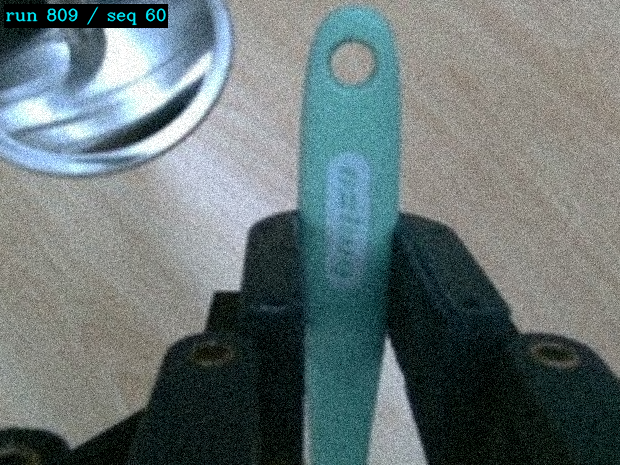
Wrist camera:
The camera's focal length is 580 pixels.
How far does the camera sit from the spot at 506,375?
7.1 cm.
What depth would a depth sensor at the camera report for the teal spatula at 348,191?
9.6 cm.
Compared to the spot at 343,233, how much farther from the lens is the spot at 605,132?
20.6 cm.
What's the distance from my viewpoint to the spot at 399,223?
10.4 cm.
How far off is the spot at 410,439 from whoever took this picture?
25.5 cm.
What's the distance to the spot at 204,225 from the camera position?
27.5 cm.
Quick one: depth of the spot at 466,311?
7.4 cm.
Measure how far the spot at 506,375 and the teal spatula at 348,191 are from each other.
3.9 cm.
